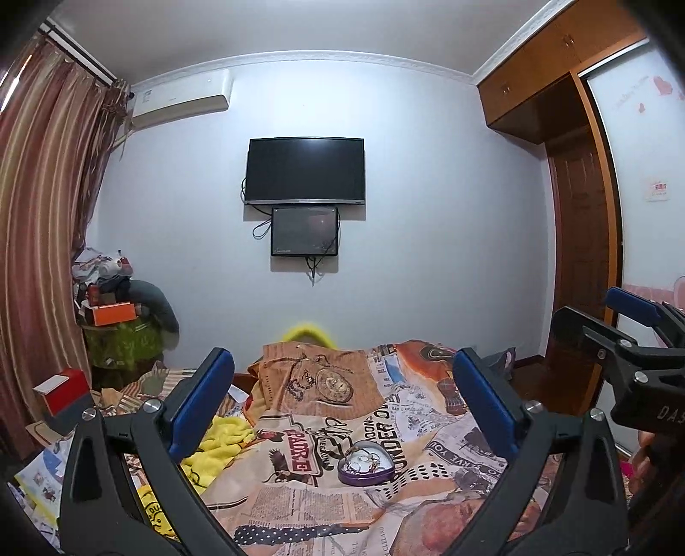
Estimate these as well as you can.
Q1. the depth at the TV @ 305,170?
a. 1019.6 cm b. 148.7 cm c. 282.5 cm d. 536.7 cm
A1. b

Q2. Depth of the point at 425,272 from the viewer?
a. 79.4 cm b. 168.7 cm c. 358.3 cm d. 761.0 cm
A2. b

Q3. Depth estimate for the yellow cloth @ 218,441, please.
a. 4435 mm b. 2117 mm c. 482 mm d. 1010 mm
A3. c

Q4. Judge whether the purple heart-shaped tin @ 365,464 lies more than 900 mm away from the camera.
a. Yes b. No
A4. b

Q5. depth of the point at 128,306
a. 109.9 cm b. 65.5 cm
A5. a

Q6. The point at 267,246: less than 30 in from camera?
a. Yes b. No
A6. b

